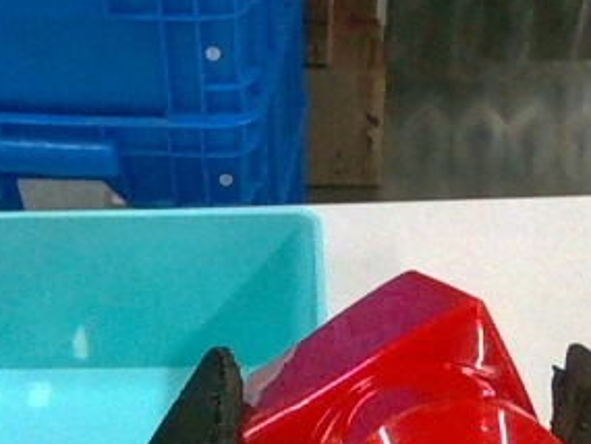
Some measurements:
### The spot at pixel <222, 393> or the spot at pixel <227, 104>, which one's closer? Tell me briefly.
The spot at pixel <222, 393> is the nearer one.

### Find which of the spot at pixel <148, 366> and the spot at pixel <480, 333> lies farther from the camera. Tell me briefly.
That would be the spot at pixel <148, 366>.

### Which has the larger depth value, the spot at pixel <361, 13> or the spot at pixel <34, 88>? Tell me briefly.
The spot at pixel <361, 13>, I'd say.

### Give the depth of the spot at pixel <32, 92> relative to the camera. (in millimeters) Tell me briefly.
About 648mm from the camera.

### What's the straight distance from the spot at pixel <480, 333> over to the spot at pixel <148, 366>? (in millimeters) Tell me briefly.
It's about 398mm.

